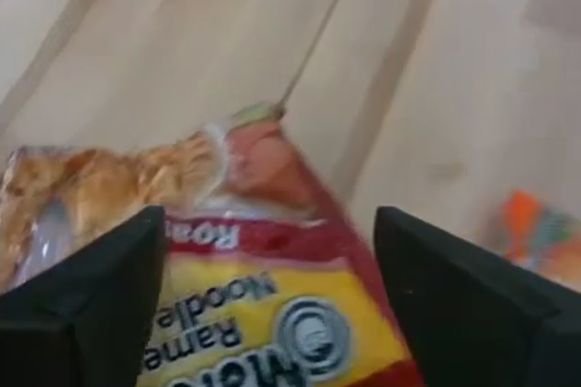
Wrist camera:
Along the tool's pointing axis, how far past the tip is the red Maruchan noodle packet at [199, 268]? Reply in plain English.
Only counting the approach direction, the red Maruchan noodle packet at [199, 268] is forward of the fingertip plane by 1.8 centimeters.

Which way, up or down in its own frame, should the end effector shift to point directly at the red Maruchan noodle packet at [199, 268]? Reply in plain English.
For pointing at the red Maruchan noodle packet at [199, 268], the required vertical shift in gripper coordinates is down.

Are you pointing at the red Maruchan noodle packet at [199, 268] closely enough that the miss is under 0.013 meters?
No.

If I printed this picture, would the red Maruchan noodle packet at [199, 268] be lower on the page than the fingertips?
Yes.

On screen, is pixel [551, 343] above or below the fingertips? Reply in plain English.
In the shot, pixel [551, 343] is below the fingertips.

